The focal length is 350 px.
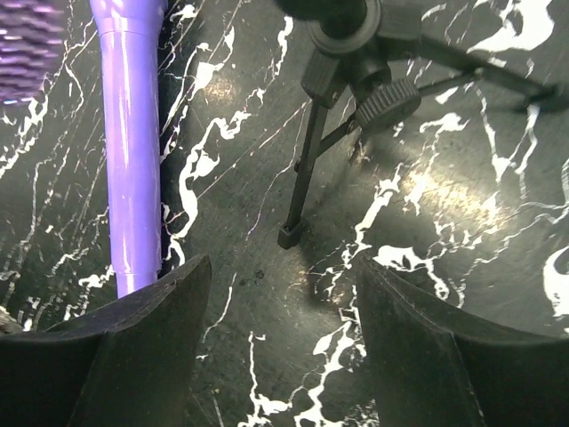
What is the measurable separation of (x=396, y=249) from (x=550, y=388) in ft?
0.506

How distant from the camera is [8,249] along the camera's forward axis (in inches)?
11.80

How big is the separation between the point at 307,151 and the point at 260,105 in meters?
0.090

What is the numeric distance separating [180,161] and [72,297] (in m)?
0.145

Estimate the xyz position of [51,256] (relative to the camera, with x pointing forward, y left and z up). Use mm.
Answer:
(283, 192, -32)

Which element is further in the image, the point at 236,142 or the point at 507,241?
the point at 236,142

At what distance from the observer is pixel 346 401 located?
20.4cm

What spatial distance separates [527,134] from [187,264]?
0.176 m

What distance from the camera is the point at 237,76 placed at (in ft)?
0.750

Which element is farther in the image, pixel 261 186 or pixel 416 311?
pixel 261 186

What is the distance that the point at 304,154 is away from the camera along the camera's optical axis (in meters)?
0.151

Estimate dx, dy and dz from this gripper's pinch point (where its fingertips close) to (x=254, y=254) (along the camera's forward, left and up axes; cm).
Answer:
(7.4, 1.8, -0.4)

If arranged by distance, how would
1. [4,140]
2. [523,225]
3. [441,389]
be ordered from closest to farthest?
[441,389] → [523,225] → [4,140]

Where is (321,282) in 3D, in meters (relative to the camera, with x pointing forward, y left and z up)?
(0.209, -0.022, -0.039)

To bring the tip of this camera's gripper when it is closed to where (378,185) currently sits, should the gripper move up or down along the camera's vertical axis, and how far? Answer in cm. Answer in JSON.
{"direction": "up", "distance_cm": 3.8}

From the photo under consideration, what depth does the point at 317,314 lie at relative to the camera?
8.26 inches

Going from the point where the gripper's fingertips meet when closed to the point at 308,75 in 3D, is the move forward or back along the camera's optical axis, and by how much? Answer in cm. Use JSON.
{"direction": "back", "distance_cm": 3.2}

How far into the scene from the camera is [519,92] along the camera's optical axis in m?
0.175

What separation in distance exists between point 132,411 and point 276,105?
185mm

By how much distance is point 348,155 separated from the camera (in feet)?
0.671

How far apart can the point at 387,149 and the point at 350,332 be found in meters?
0.107

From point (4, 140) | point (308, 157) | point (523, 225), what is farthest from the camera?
point (4, 140)

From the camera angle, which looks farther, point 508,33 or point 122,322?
point 508,33

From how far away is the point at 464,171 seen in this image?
0.184m

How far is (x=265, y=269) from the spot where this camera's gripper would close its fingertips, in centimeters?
7.4

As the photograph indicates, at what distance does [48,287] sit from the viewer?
0.284m

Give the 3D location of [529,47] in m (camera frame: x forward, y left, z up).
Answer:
(0.175, -0.124, 0.086)
